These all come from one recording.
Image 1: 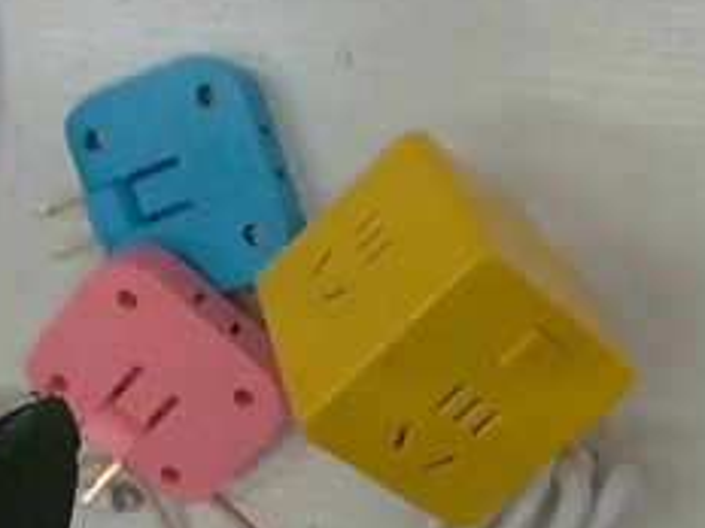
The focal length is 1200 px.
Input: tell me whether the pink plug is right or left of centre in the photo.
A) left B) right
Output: A
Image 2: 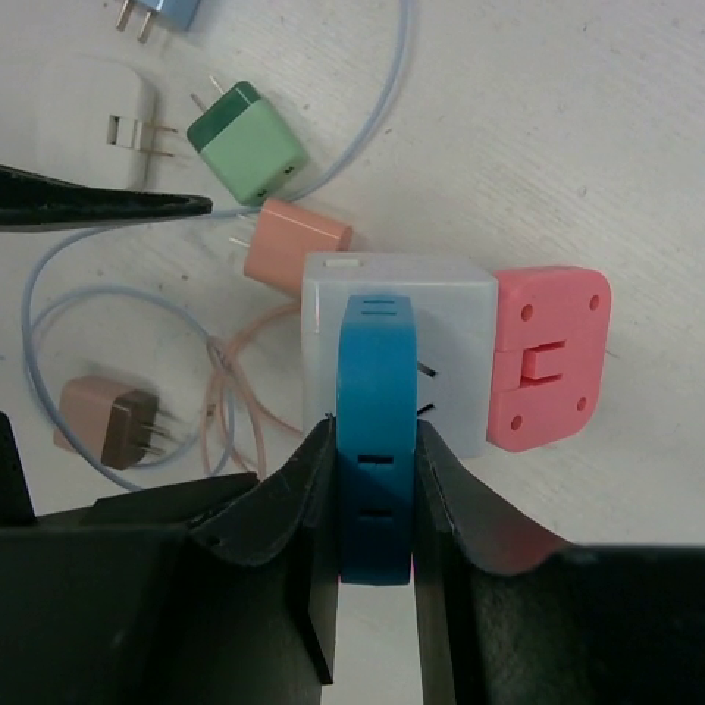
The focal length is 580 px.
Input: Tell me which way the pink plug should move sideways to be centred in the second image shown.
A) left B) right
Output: A
